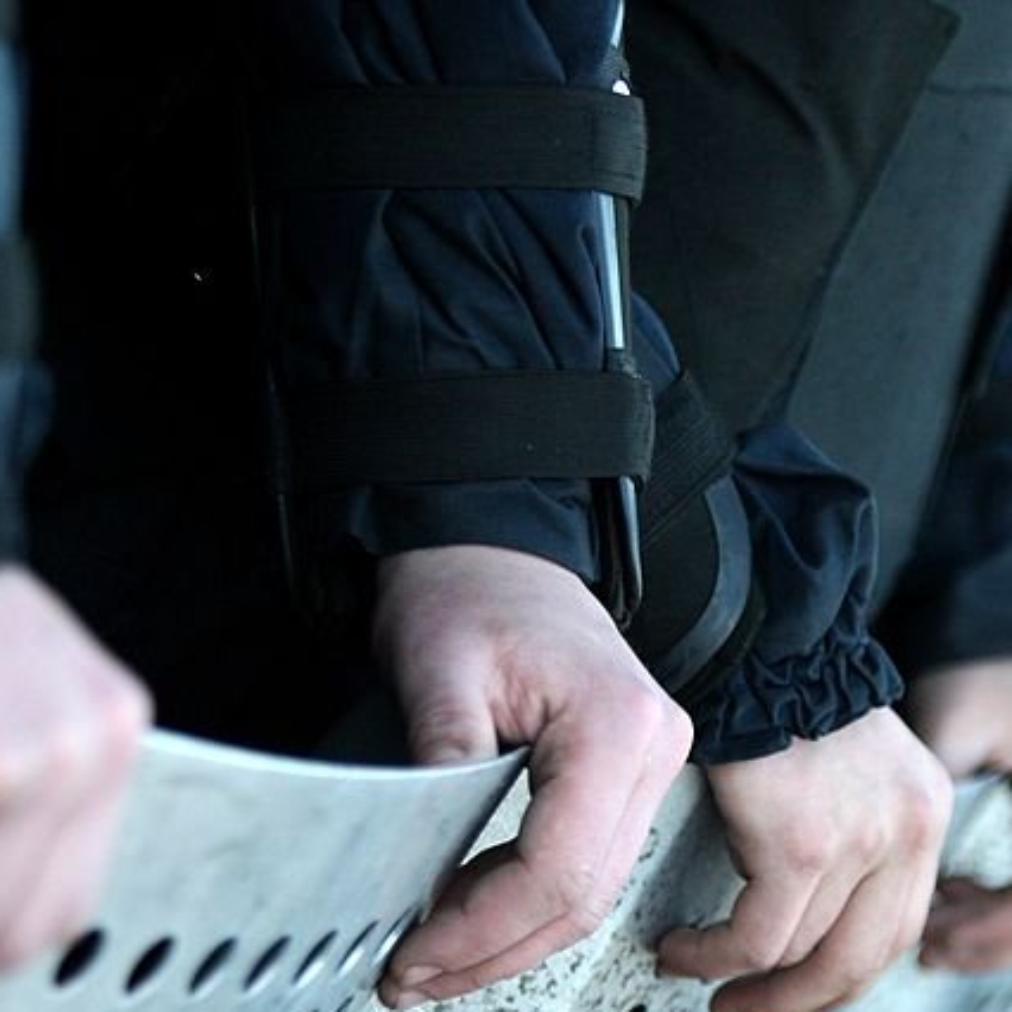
depth at the black velcro strap seen at column 452, row 138: 132 cm
